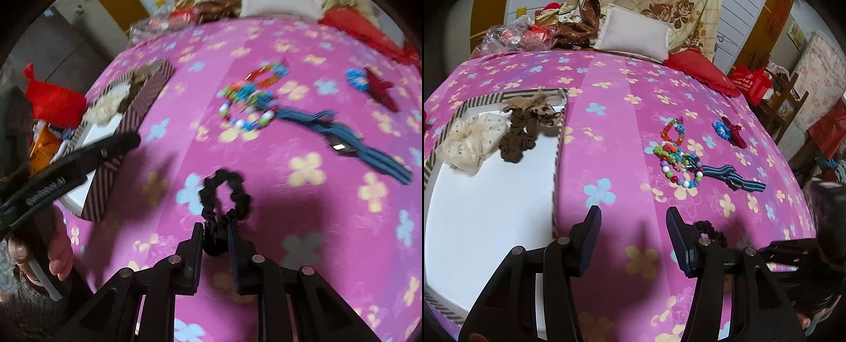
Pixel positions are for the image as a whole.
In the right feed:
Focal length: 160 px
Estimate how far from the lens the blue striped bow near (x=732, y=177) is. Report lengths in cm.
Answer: 24.6
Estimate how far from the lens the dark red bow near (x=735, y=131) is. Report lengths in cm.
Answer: 33.9
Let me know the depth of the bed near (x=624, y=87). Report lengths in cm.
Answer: 35.1
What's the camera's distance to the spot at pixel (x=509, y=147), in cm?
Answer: 15.7
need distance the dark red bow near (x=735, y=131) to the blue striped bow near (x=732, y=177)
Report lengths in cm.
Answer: 16.6
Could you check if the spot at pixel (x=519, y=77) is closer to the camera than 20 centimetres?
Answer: no
